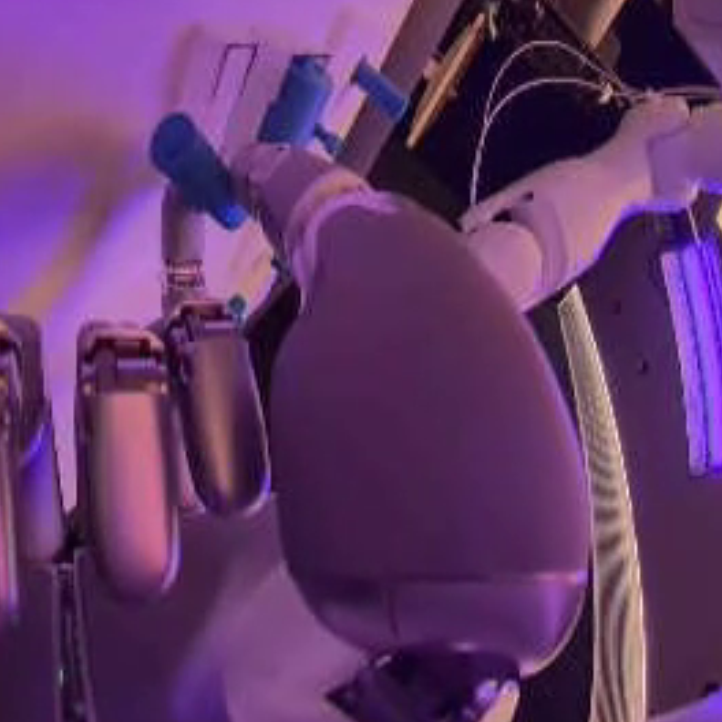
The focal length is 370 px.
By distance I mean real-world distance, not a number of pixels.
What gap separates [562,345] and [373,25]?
3.075 metres

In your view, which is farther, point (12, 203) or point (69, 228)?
point (69, 228)

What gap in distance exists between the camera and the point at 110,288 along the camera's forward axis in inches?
5.14

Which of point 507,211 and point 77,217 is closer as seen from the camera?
point 77,217

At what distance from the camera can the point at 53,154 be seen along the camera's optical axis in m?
0.067

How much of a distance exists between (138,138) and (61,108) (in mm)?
35

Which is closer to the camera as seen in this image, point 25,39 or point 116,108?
point 25,39

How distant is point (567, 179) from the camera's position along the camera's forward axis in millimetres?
395

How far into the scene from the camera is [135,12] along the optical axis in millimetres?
64

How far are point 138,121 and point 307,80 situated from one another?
6.9 centimetres

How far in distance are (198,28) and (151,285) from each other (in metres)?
0.110

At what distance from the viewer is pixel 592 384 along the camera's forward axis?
243.0cm

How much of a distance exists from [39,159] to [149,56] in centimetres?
4.1

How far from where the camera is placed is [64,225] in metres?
0.085

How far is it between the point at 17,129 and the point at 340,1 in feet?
0.569

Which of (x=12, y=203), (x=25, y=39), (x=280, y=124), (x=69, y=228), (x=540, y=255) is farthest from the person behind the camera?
(x=540, y=255)

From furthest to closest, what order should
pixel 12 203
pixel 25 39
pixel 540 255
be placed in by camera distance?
pixel 540 255, pixel 12 203, pixel 25 39

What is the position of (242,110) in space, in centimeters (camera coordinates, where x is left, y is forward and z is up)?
(4.3, 12.2, 7.7)

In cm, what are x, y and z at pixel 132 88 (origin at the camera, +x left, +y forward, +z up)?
(6.4, 8.0, 6.3)

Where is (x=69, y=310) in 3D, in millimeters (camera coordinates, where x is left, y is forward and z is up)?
(112, 112, 12)

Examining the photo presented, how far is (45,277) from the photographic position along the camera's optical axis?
0.292 feet

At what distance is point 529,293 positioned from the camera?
38.7cm

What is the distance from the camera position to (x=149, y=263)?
149 mm
